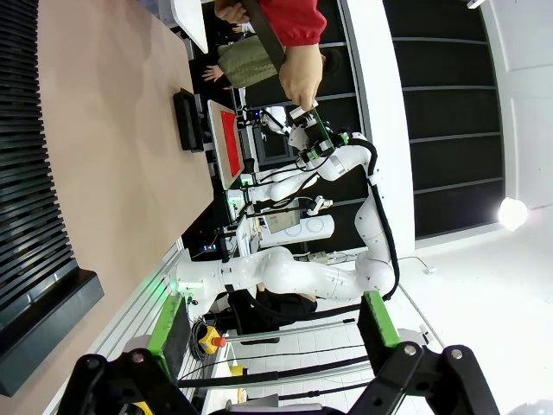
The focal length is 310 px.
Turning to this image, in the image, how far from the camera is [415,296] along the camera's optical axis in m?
3.908

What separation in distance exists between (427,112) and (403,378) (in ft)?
17.686

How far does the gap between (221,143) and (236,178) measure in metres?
0.444

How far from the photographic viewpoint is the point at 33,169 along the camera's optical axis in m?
0.243

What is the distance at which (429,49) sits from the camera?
428.0 centimetres

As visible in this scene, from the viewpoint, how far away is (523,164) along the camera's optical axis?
14.024 feet

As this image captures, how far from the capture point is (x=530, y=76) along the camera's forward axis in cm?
348.3

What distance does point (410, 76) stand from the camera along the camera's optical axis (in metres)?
4.420

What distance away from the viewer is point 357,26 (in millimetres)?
4068

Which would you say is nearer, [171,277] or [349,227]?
[171,277]

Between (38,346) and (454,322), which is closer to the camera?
(38,346)

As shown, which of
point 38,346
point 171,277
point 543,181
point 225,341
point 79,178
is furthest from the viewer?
point 543,181

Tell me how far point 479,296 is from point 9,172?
4.573 meters

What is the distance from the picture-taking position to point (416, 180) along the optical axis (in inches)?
193.16

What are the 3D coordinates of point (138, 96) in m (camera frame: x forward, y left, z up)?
(0.577, 0.285, 0.240)

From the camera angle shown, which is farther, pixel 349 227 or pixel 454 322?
pixel 349 227

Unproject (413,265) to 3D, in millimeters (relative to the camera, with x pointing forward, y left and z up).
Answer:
(4651, -2203, -859)

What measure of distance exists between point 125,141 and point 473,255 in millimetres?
5375

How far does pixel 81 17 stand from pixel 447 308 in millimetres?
4287

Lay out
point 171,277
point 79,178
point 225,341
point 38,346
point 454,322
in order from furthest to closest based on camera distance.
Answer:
point 454,322, point 225,341, point 171,277, point 79,178, point 38,346

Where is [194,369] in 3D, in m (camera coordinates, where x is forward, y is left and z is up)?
(0.948, 0.276, -0.533)

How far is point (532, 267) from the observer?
3.607 metres

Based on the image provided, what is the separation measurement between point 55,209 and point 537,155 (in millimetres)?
5873
